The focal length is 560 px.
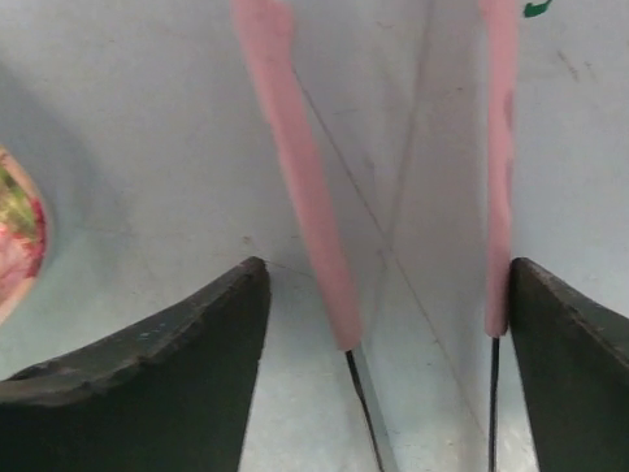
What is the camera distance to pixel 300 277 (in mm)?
156

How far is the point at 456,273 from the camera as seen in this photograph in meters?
0.15

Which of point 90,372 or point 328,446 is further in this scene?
point 328,446

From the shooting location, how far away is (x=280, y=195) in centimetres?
15.6

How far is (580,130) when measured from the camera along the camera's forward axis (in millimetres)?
145

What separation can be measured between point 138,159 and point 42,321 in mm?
52

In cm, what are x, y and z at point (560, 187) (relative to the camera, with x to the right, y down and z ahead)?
(6.8, -1.3, 14.6)

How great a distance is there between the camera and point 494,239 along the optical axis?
14.9 centimetres

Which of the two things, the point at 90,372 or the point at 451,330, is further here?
the point at 451,330

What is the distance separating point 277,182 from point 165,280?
41mm

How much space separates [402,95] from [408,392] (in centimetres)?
8.2

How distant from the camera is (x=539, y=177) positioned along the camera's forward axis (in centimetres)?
14.7

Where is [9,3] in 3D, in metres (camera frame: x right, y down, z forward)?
(-0.083, -0.064, 0.162)

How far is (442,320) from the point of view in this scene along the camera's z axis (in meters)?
0.15

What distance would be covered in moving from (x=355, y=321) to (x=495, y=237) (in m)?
0.04

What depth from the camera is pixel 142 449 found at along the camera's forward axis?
0.08 m

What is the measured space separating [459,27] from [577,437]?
4.24 inches

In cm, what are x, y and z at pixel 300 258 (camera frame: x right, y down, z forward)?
(-0.3, 0.6, 15.6)

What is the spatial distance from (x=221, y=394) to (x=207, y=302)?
18 millimetres

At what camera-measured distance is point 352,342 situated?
155mm
